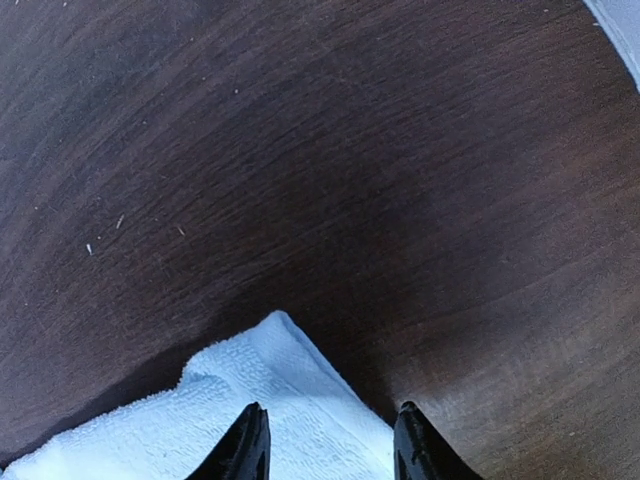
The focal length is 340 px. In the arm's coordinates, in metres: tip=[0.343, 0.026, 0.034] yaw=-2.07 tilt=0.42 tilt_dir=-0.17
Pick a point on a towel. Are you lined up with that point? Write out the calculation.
Towel: pixel (327, 437)
Going straight down, the gripper lands at: (336, 398)
Offset right in the image ≈ -0.004 m
Offset up in the image ≈ -0.018 m
Image right, in the arm's axes = (cos(yaw), sin(yaw)) = (cos(-2.07), sin(-2.07)) = (-0.479, -0.878)
Image up, in the arm's axes = (-sin(yaw), cos(yaw)) = (0.878, -0.479)
Move = offset right × image right + offset up × image up = -0.004 × (-0.479, -0.878) + (-0.018) × (0.878, -0.479) = (-0.014, 0.012) m
Goal = tip + move = (0.343, 0.026) + (-0.014, 0.012) = (0.329, 0.038) m
Length of the move = √((-0.014)² + 0.012²) = 0.018 m
Lined up (within 0.02 m)? 0.018 < 0.02, so yes
